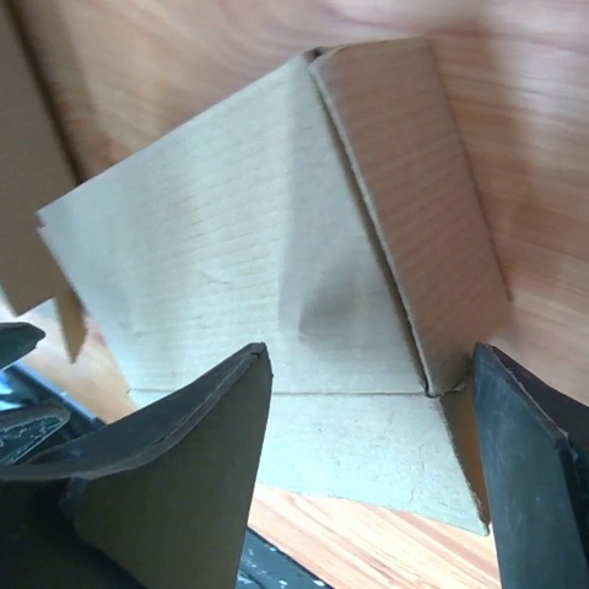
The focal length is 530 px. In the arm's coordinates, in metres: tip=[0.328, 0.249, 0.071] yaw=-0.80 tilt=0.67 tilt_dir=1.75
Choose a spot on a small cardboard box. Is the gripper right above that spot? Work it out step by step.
Small cardboard box: pixel (282, 230)
Where the gripper would land: (349, 355)
Offset right in the picture ≈ -0.020 m
Offset up in the picture ≈ 0.034 m
Picture right, in the arm's axes = (cos(yaw), sin(yaw)) = (cos(-0.80), sin(-0.80)) = (0.697, -0.717)
Picture up, in the arm's axes = (-sin(yaw), cos(yaw)) = (0.717, 0.697)
Move = offset right * picture right + offset up * picture up = -0.020 * (0.697, -0.717) + 0.034 * (0.717, 0.697) = (0.010, 0.038) m
Goal = tip + move = (0.328, 0.249) + (0.010, 0.038) = (0.338, 0.287) m
Distance to move = sqrt(0.010^2 + 0.038^2) = 0.039 m
Lined up (within 0.02 m)? 0.039 >= 0.02, so no
